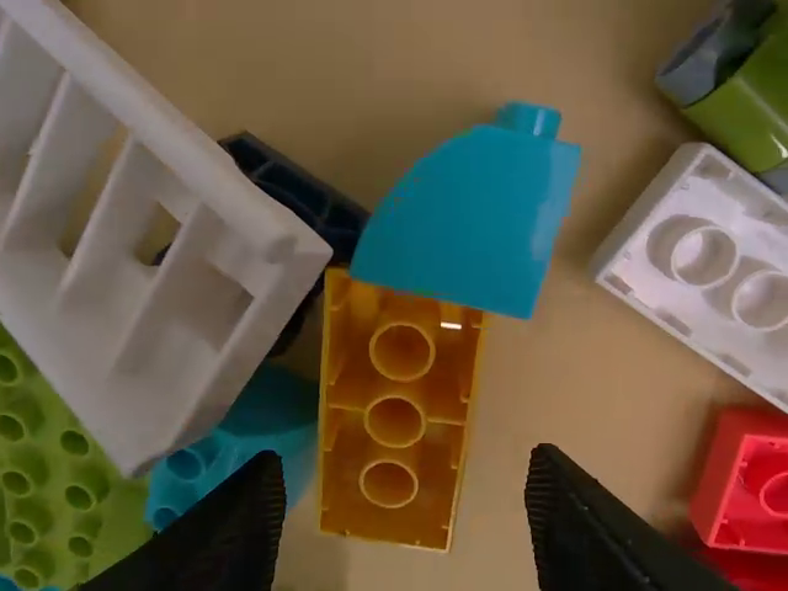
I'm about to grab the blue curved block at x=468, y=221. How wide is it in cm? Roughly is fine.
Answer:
3
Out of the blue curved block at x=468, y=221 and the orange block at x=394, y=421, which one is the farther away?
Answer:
orange block
